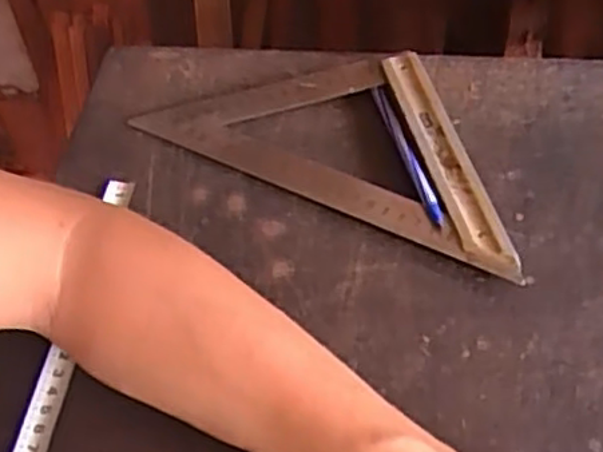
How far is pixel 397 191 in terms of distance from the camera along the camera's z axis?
463 millimetres

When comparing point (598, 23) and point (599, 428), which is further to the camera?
point (598, 23)

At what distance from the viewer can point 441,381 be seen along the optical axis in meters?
0.398

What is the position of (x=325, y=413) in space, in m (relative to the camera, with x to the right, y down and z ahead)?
(0.010, 0.077, 0.329)

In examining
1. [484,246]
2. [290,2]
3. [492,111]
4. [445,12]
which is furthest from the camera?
[290,2]

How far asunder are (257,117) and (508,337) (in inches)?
8.34

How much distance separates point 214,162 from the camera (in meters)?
0.493

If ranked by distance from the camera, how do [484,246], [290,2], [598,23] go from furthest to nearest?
1. [290,2]
2. [598,23]
3. [484,246]

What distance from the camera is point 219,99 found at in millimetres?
521

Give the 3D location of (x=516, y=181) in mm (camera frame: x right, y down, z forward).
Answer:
(128, -27, 474)

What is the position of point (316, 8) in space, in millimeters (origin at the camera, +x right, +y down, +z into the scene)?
(27, -397, 1467)

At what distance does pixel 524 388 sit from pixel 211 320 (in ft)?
0.523

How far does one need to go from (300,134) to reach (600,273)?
198 millimetres

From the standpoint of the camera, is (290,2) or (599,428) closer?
(599,428)

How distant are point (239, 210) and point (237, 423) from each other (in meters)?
0.154

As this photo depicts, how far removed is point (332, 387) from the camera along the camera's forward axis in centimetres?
33.6

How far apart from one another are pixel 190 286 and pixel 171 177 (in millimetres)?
153

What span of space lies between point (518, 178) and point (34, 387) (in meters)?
0.292

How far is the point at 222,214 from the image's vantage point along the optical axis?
47.1 centimetres

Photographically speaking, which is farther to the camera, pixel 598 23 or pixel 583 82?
pixel 598 23

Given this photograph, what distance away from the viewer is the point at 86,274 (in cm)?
35.7

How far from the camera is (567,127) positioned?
1.640 feet

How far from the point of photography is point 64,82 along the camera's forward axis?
4.681 feet
